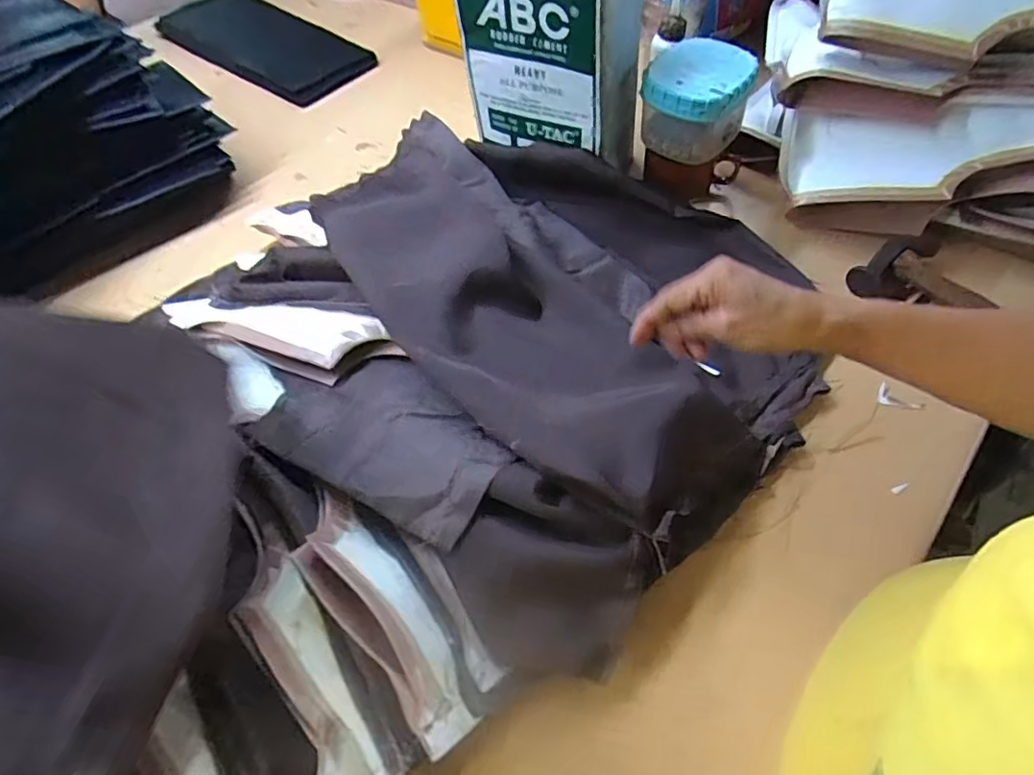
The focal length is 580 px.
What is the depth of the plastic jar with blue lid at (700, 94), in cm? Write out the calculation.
Opposite edges: (698, 37), (698, 166)
Physical span ≈ 12.9 cm
Span in pixels = 166 − 37 = 129 px
Distance = focal length × physical span / span in pixels = 580 × 12.9 / 129 = 58.0 cm
